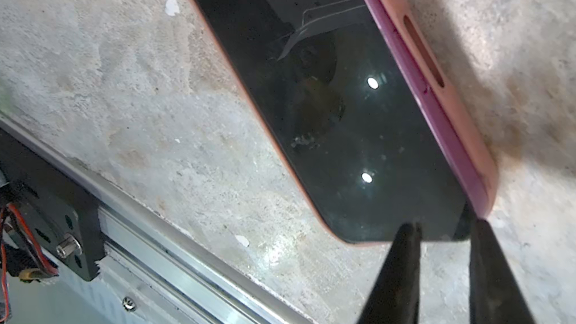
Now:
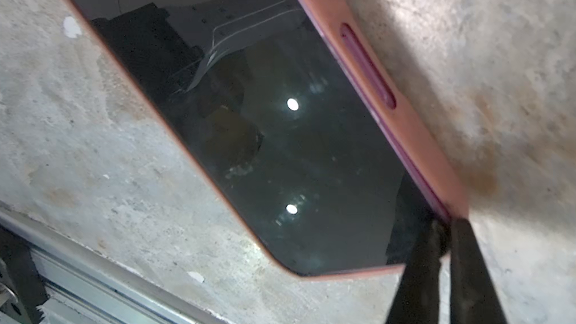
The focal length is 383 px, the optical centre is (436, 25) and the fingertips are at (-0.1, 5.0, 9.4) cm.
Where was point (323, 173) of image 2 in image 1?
[371, 149]
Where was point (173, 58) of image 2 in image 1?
[269, 30]
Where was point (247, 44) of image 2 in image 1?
[336, 27]
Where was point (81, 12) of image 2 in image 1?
out of view
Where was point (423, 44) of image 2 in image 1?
[466, 33]
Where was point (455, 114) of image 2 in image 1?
[489, 94]
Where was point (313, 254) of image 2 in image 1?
[359, 222]
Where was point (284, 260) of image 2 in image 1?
[333, 226]
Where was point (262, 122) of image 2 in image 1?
[345, 93]
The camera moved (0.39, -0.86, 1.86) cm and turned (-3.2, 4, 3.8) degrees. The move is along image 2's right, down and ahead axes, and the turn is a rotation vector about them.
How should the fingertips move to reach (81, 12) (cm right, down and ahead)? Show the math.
In image 1: out of view, so can't triangulate
Depth by eye ≈ 10.4 cm
Right of the camera = (x - centre x) × depth / focal length = (81 - 436) × 10.4 / 383 = -9.6 cm
Down from the camera = (y - centre y) × depth / focal length = (12 - 25) × 10.4 / 383 = -0.4 cm
Offset = (right, down, depth) - fingertips = (-9.6, -0.4, 10.4) - (-0.1, 5.0, 9.4) = (-9.5, -5.4, 1.0) cm
Between the fingers? no
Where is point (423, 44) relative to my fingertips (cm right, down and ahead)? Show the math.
In image 1: (466, 33)
Lens distortion: small
Without the rotation = (466, 33) rotated by (3.2, -4, -3.8) degrees = (439, 11)
Parallax in y = 11 - 44 = -33 px
Pixels from centre = 11 - 25 = -14 px
Depth = (focal length × move down - pixels from centre × move ahead) / parallax = (383 × (-0.86) - (-14) × 1.86) / (-33) = (-329.38 - (-26.04)) / (-33) = -303.34 / (-33) = 9.2 cm
Right of the camera = (x - centre x) × depth / focal length = (423 - 436) × 9.2 / 383 = -0.3 cm
Down from the camera = (y - centre y) × depth / focal length = (44 - 25) × 9.2 / 383 = 0.5 cm
Offset = (right, down, depth) - fingertips = (-0.3, 0.5, 9.2) - (-0.1, 5.0, 9.4) = (-0.2, -4.5, -0.2) cm
Between the fingers? no
